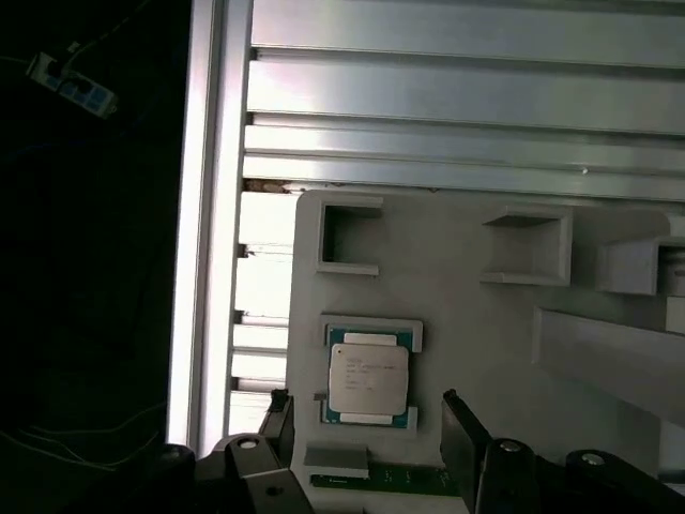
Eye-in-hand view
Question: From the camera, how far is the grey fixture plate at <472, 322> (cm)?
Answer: 24.5

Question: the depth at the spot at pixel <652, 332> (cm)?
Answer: 14.9

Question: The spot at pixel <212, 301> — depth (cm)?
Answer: 25.5

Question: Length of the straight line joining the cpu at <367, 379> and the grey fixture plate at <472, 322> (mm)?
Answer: 69

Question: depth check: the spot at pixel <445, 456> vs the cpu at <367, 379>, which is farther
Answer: cpu at <367, 379>

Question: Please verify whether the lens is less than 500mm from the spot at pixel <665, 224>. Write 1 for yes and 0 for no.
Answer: 1

